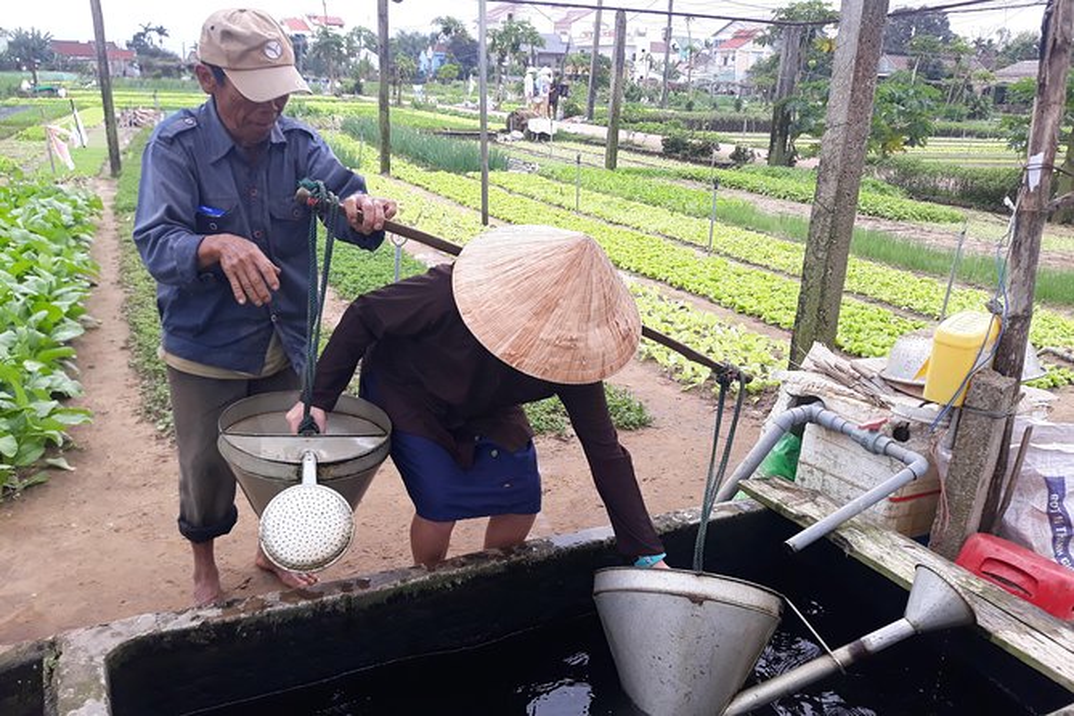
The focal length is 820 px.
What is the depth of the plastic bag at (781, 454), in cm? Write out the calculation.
Opposite edges: (791, 432), (781, 479)
Actual size ≈ 22.4 cm
Size in the image = √((791 − 781)² + (479 − 432)²) = 48 px
Depth = focal length × actual size ÷ size in the image = 820 × 22.4 ÷ 48 = 382.7 cm
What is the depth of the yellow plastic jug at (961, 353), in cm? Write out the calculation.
Opposite edges: (973, 311), (943, 406)
Actual size ≈ 36.5 cm
Size in the image = √((973 − 943)² + (406 − 311)²) = 100 px
Depth = focal length × actual size ÷ size in the image = 820 × 36.5 ÷ 100 = 299.3 cm
